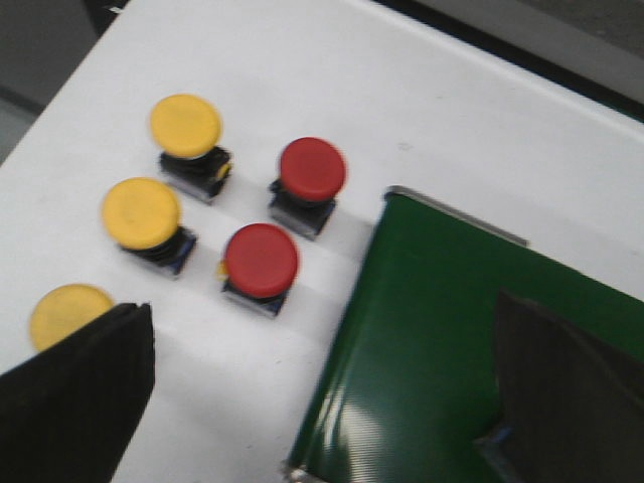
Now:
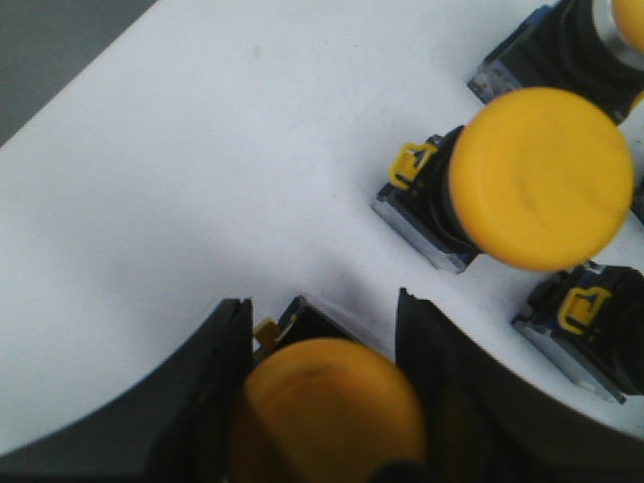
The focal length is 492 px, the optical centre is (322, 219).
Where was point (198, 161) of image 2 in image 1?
[21, 264]
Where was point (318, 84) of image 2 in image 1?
[83, 204]
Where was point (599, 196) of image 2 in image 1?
[163, 210]
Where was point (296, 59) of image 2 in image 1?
[68, 196]
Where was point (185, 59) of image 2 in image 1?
[3, 214]
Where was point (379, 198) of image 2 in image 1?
[121, 250]
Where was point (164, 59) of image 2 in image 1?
out of view
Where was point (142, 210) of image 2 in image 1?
out of view
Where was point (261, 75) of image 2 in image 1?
[49, 210]
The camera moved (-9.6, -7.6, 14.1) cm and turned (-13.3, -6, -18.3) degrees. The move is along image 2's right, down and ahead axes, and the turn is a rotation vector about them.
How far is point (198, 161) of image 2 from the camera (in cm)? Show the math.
Match in image 1: (21, 264)
Lens distortion: small
Without the rotation = (21, 264) rotated by (13.3, 6, 18.3) degrees = (99, 65)
Disparity in x = 99 - 198 = -99 px
Pixels from centre = 99 - 322 = -223 px
Depth = (focal length * move right - pixels from centre * move ahead) / disparity = (492 * (-9.6) - (-223) * 14.1) / (-99) = (-4723.2 - (-3144.3)) / (-99) = -1578.9 / (-99) = 15.9 cm
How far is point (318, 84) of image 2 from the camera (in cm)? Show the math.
Match in image 1: (83, 204)
Lens distortion: small
Without the rotation = (83, 204) rotated by (13.3, 6, 18.3) degrees = (168, 24)
Disparity in x = 168 - 318 = -150 px
Pixels from centre = 168 - 322 = -154 px
Depth = (focal length * move right - pixels from centre * move ahead) / disparity = (492 * (-9.6) - (-154) * 14.1) / (-150) = (-4723.2 - (-2171.4)) / (-150) = -2551.8 / (-150) = 17.0 cm
